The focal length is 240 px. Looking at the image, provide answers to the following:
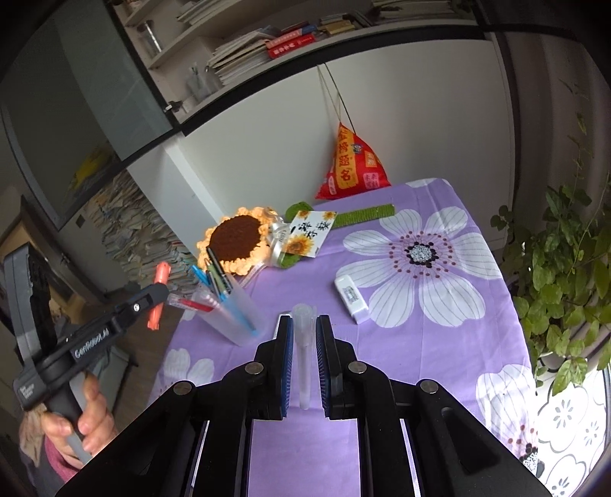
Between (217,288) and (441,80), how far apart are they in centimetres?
72.5

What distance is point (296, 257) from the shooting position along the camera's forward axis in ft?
1.343

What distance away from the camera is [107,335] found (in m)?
0.112

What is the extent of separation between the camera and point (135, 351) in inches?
52.42

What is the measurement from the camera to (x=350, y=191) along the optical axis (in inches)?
21.63

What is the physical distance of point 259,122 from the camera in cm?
59.1

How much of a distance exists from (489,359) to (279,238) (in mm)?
367

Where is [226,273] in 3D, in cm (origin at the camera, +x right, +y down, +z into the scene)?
(-11.1, 1.8, 32.7)

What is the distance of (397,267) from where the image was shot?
32.7 centimetres

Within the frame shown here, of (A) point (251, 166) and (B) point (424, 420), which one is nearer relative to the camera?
(B) point (424, 420)

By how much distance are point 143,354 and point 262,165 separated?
1485 mm

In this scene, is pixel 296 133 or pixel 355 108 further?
pixel 296 133

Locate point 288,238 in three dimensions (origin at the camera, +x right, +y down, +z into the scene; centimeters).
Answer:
(-2.6, -4.1, 42.4)

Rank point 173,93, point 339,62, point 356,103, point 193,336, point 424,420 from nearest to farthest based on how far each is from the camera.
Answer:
point 424,420 → point 193,336 → point 339,62 → point 356,103 → point 173,93

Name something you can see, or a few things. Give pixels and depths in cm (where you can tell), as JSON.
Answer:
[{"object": "leafy plant", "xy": [565, 268]}, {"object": "orange pen", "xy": [160, 275], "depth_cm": 20.3}, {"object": "clear plastic cup", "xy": [233, 317]}, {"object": "white oblong eraser-like block", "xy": [351, 294], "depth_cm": 30.8}, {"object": "sunflower card", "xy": [311, 231], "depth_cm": 42.8}, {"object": "crocheted sunflower", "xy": [239, 239], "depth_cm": 45.2}]

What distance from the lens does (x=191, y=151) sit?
67.5 cm

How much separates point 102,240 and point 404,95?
5.889ft

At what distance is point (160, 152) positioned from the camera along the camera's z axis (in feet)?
2.002
